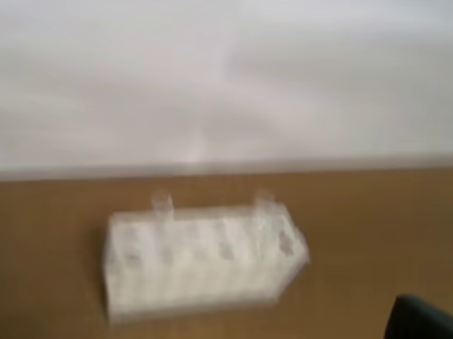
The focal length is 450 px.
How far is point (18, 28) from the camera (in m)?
0.400
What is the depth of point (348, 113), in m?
0.580
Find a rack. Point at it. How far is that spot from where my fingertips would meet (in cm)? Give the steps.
Where the fingertips would meet: pixel (165, 322), depth ≈ 9.6 cm
Rack: pixel (199, 261), depth ≈ 38.8 cm
Forward = object depth − fingertip depth = 38.8 − 9.6 = 29.2 cm
Right of the fingertips ≈ 3.0 cm
Down from the fingertips ≈ 5.6 cm
Distance = √(forward² + right² + down²) = √(29.2² + 3.0² + 5.6²) = 29.9 cm
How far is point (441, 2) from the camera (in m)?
0.474
